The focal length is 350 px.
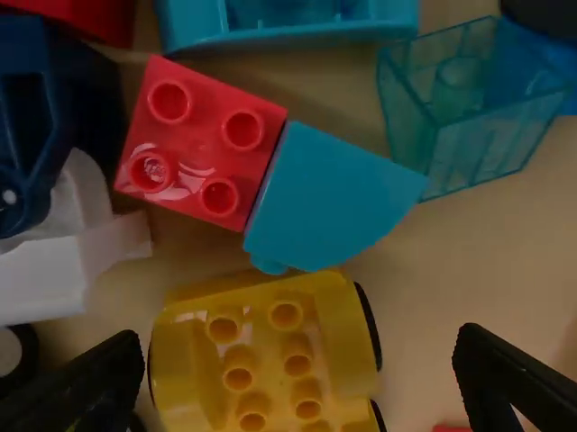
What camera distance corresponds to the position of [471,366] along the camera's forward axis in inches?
3.38

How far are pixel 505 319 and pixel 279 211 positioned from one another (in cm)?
10.6

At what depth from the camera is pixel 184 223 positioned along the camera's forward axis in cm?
10.9

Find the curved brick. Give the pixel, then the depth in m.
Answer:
[330, 198], 0.080 m

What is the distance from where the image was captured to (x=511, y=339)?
0.442 ft

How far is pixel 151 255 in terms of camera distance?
0.110m

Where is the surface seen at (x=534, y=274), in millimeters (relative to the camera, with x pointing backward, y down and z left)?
(-127, 20, -87)

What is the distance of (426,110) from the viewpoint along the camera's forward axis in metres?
0.085

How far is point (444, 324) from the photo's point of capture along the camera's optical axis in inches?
5.09

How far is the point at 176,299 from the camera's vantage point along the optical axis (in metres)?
0.099

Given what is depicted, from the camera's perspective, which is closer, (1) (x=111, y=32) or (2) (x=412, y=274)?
(1) (x=111, y=32)

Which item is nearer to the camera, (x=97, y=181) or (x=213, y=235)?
(x=97, y=181)

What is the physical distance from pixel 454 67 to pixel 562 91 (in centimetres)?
2.7

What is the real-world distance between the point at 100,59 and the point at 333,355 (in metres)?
0.097

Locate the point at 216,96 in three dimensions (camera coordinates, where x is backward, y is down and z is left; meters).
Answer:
(-0.080, -0.028, 0.018)

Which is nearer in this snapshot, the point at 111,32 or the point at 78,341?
the point at 111,32

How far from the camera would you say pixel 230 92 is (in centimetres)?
8.1

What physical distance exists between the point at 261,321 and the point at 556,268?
0.111m
